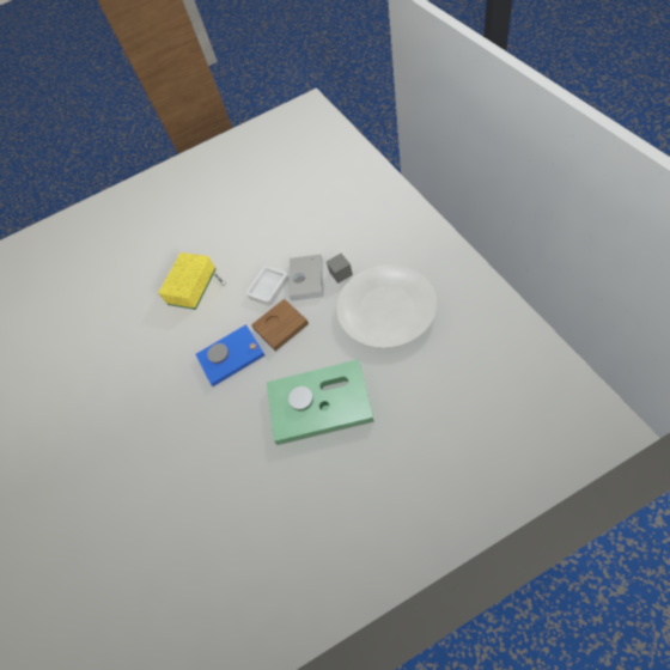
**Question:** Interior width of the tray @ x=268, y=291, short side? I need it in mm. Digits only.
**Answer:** 43

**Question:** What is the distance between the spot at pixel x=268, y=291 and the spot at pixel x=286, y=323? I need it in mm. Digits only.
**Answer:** 92

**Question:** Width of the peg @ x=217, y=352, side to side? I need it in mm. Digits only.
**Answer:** 36

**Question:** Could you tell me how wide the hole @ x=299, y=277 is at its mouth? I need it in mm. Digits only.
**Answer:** 25

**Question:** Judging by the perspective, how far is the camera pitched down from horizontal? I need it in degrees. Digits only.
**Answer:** 57

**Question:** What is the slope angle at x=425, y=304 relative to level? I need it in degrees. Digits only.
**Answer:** 22

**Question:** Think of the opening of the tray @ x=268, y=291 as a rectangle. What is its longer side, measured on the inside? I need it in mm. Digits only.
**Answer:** 61

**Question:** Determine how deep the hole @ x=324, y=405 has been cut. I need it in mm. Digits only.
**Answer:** 18

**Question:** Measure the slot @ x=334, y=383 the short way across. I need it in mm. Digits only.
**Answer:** 18

